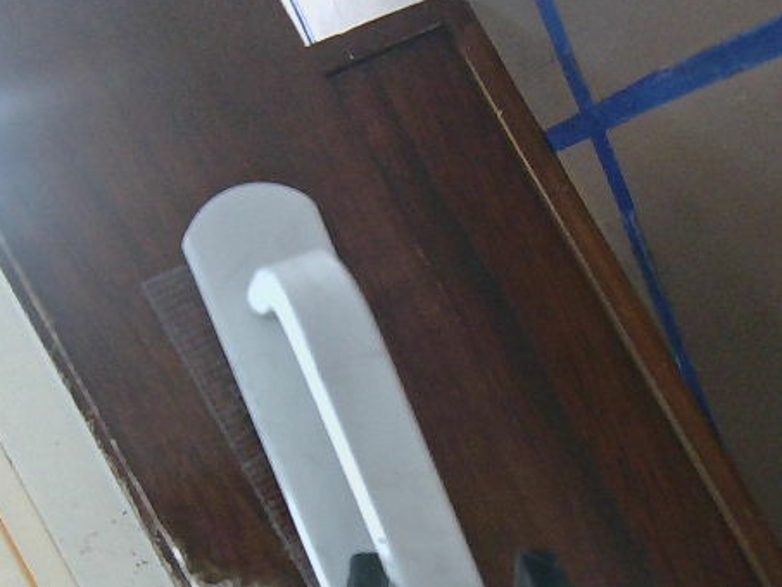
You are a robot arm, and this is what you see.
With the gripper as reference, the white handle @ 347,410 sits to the left.
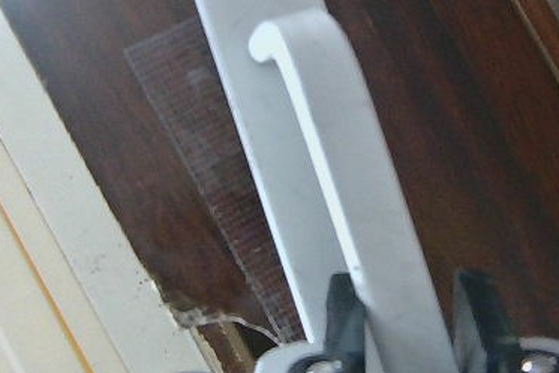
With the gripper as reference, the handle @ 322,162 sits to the left.
